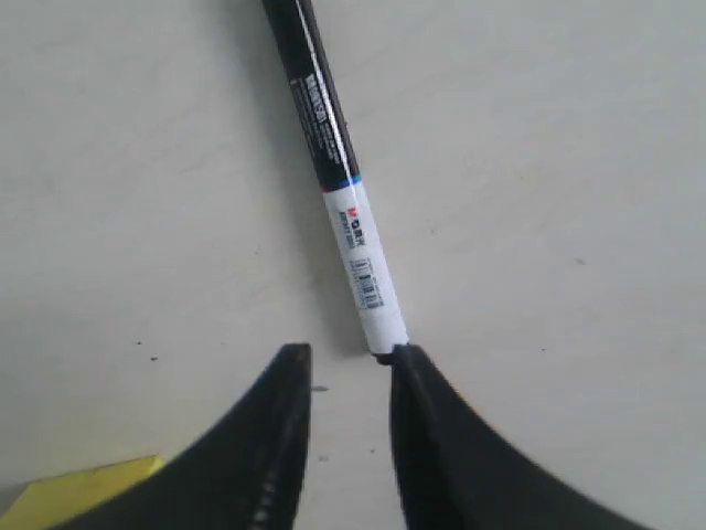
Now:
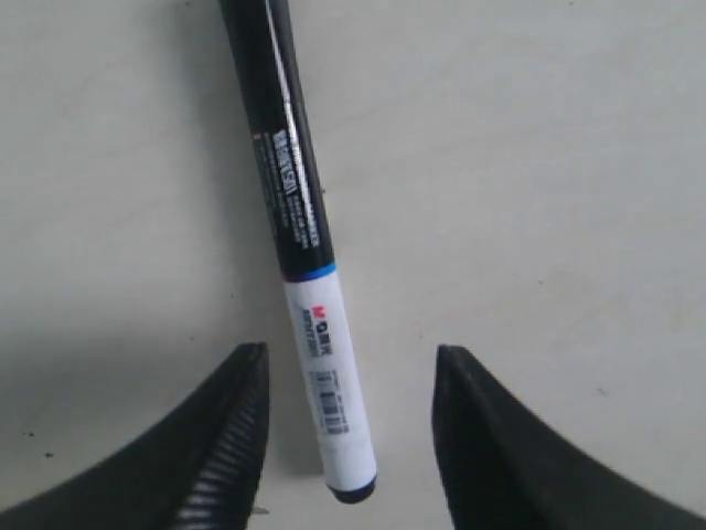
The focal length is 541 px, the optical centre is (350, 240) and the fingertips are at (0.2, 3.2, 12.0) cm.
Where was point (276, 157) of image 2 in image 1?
[309, 95]
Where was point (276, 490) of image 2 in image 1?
[333, 371]
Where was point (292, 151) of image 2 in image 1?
[320, 90]
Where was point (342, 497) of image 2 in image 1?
[382, 360]
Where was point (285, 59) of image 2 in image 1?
[308, 22]
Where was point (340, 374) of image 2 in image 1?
[373, 261]
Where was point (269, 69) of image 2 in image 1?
[297, 29]
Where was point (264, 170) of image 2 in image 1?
[300, 107]
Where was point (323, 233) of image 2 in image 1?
[349, 151]
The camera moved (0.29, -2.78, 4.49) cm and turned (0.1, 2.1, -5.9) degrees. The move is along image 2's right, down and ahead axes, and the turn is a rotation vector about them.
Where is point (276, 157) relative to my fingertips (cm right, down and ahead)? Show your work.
Same point in image 1: (309, 95)
Lens distortion: small
Corrected for the turn = (309, 95) rotated by (-0.1, -2.1, 5.9) degrees = (304, 91)
Parallax in y = 91 − 157 = -66 px
Pixels from centre = 91 − 240 = -149 px
Depth = (focal length × move down − pixels from centre × move ahead) / parallax = (541 × (-2.78) − (-149) × 4.49) / (-66) = (-1503.98 − (-669.01)) / (-66) = -834.97 / (-66) = 12.7 cm
Right of the camera = (x − centre x) × depth / focal length = (276 − 350) × 12.7 / 541 = -1.7 cm
Down from the camera = (y − centre y) × depth / focal length = (157 − 240) × 12.7 / 541 = -1.9 cm
From the fingertips = (right, down, depth) − fingertips = (-1.7, -1.9, 12.7) − (0.2, 3.2, 12.0) = (-1.9, -5.1, 0.7) cm
Would the fingertips close on that exact spot? no
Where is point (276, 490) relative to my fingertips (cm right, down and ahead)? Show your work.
Same point in image 1: (333, 371)
Lens distortion: small
Corrected for the turn = (333, 371) rotated by (-0.1, -2.1, 5.9) degrees = (300, 369)
Parallax in y = 369 − 490 = -121 px
Pixels from centre = 369 − 240 = 129 px
Depth = (focal length × move down − pixels from centre × move ahead) / parallax = (541 × (-2.78) − 129 × 4.49) / (-121) = (-1503.98 − 579.21) / (-121) = -2083.19 / (-121) = 17.2 cm
Right of the camera = (x − centre x) × depth / focal length = (276 − 350) × 17.2 / 541 = -2.4 cm
Down from the camera = (y − centre y) × depth / focal length = (490 − 240) × 17.2 / 541 = 7.9 cm
From the fingertips = (right, down, depth) − fingertips = (-2.4, 7.9, 17.2) − (0.2, 3.2, 12.0) = (-2.6, 4.7, 5.2) cm
Would the fingertips close on that exact spot? no
